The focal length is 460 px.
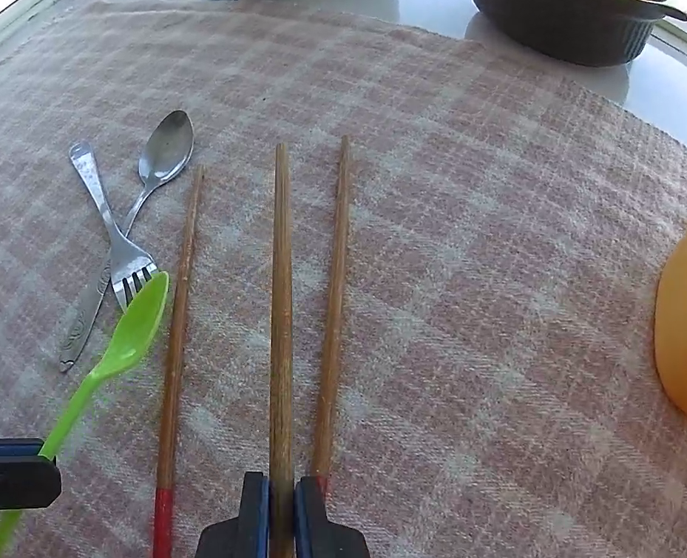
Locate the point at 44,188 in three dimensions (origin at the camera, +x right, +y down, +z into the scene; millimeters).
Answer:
(-200, -73, 260)

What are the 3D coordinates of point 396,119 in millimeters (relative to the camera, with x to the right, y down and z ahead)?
(32, -94, 253)

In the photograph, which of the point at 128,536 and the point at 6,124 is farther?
the point at 6,124

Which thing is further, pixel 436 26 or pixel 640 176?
pixel 436 26

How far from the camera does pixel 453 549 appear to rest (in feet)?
0.47

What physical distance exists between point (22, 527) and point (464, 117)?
32.1 cm

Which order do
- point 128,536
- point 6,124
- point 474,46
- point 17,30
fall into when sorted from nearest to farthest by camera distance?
point 128,536 < point 474,46 < point 6,124 < point 17,30

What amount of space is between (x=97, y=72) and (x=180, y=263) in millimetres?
252

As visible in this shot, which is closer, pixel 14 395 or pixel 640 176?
pixel 14 395

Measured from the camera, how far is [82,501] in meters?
0.16

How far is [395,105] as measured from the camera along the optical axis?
26.0 cm

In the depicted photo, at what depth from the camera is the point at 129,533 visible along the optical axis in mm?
149

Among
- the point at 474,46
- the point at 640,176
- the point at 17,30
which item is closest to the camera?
the point at 640,176

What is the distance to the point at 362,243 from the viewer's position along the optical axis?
21.1 centimetres

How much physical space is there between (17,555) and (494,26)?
46.6cm

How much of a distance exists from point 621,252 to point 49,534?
0.31 m

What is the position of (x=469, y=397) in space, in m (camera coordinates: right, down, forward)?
(0.051, 0.045, 0.172)

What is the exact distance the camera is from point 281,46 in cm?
30.6

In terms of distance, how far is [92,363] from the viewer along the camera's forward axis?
7.48 inches

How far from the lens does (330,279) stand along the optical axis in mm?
197

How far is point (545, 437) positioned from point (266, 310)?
129 mm

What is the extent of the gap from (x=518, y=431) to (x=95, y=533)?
0.18 meters

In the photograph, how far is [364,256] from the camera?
0.21 metres
